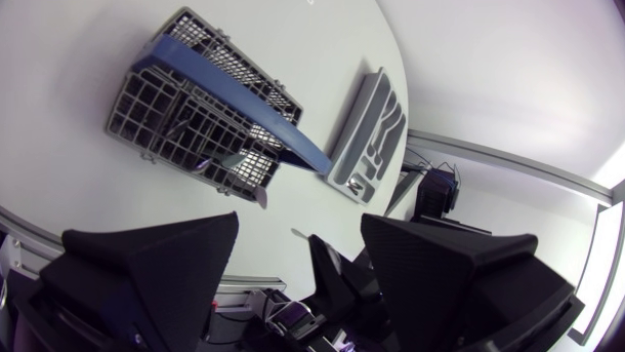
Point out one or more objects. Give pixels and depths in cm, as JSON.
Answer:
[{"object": "basket", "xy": [186, 95], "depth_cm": 19.9}, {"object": "grey drawer organizer", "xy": [371, 131], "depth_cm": 63.2}]

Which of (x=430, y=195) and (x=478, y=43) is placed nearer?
(x=478, y=43)

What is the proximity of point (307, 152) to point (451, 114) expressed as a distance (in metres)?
1.133

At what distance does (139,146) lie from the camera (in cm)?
17.8

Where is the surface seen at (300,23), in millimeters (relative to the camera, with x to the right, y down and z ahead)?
(-21, -318, 410)

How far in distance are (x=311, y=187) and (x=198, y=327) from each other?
51.0 centimetres

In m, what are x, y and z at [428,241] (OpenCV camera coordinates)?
(0.035, 0.020, 0.062)

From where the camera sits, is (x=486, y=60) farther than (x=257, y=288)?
Yes

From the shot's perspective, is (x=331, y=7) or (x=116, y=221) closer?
(x=116, y=221)

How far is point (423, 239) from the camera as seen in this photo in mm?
65

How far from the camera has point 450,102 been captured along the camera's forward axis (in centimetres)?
94.3

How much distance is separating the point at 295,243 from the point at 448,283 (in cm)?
56.5

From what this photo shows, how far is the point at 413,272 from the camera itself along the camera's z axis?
0.070 metres

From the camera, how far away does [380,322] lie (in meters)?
0.185

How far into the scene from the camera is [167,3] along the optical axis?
220mm

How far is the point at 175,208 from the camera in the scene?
33.4cm

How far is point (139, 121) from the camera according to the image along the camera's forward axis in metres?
0.171

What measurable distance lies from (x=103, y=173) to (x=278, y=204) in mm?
357
